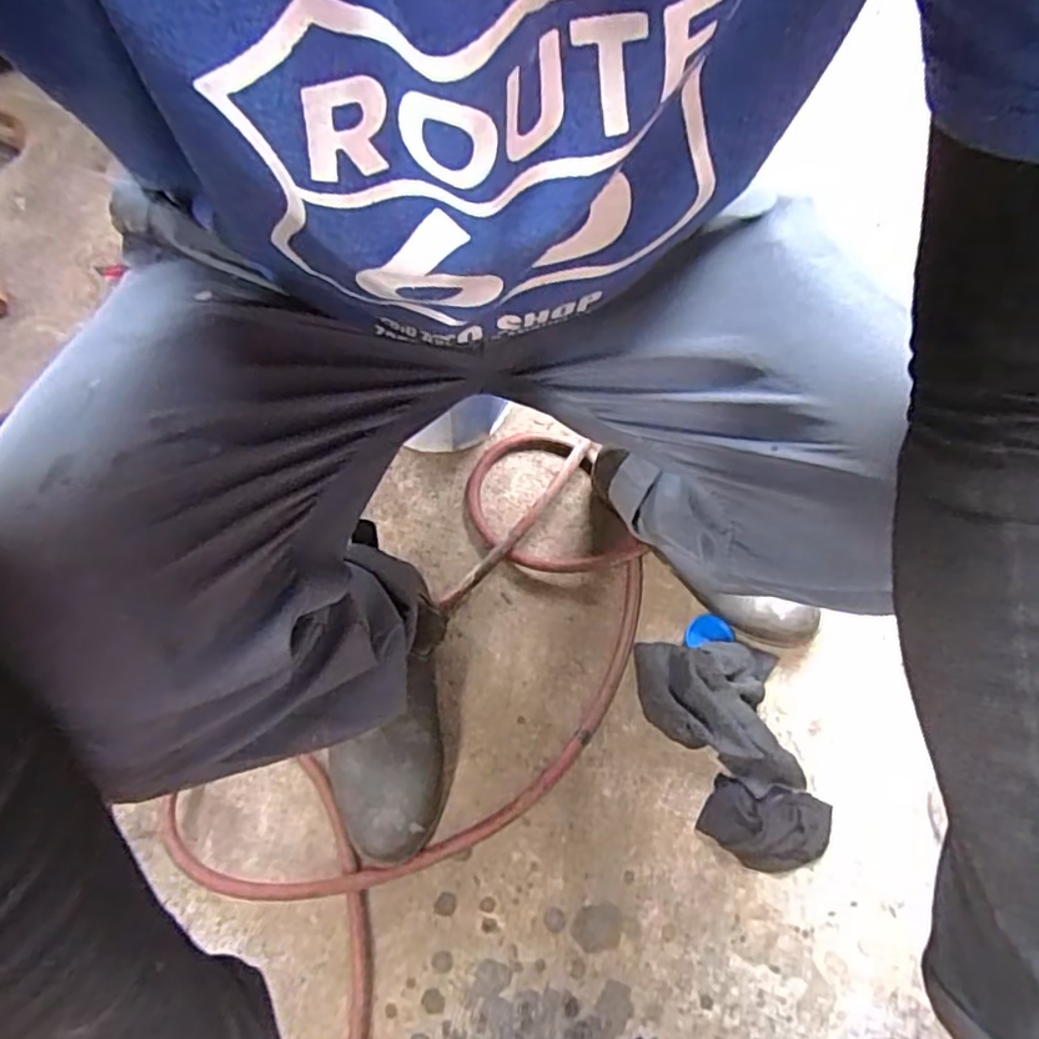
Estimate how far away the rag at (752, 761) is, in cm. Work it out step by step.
Endpoints: (686, 645), (772, 874)
Actual span ≈ 22.6 cm
Apparent span = √((772 - 686)² + (874 - 645)²) = 245 px
Focal length ≈ 710 px
Depth = focal length · actual span / apparent span = 710 · 22.6 / 245 = 65.5 cm
